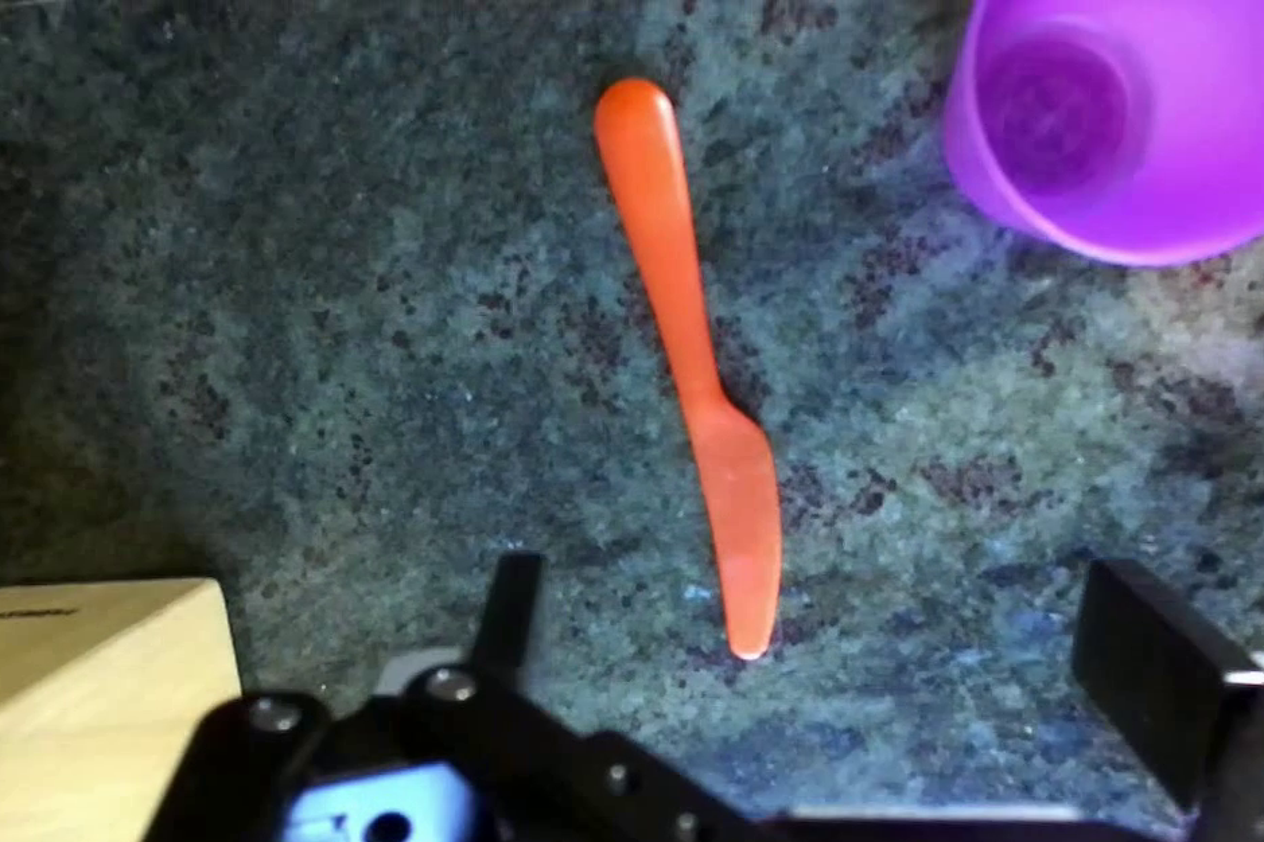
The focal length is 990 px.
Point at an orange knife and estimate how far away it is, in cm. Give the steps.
Pixel: (735, 486)
Endpoints: (626, 80), (772, 630)
Size in pixels = √((772 - 626)² + (630 - 80)²) = 569 px
True size ≈ 16.7 cm
Depth = focal length · true size / size in pixels = 990 · 16.7 / 569 = 29.1 cm
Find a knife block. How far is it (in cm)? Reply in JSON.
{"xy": [92, 674], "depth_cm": 25.8}
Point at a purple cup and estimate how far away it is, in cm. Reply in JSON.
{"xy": [1167, 120], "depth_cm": 25.6}
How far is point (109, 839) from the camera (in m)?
0.260
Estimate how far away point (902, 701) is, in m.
0.309
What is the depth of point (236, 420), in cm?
31.7
